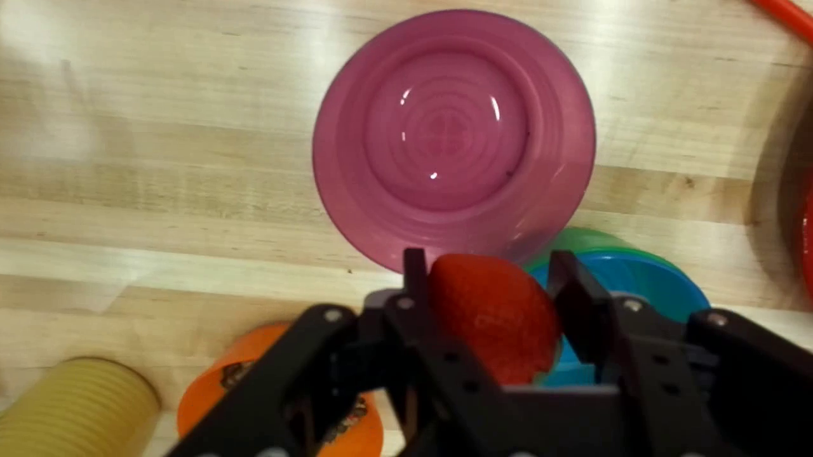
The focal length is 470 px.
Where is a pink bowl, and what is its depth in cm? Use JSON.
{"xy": [455, 132], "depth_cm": 23.8}
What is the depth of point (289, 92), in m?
0.234
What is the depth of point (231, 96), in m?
0.236
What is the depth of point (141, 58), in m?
0.229
